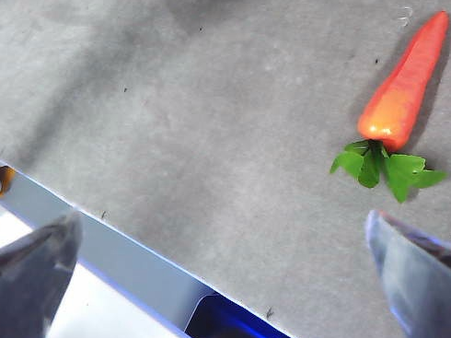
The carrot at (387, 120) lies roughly 24.2cm from the fingertips.
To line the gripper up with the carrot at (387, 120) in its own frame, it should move 12.9cm to the right and 3.2cm down.
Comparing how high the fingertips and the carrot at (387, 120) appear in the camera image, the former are lower.
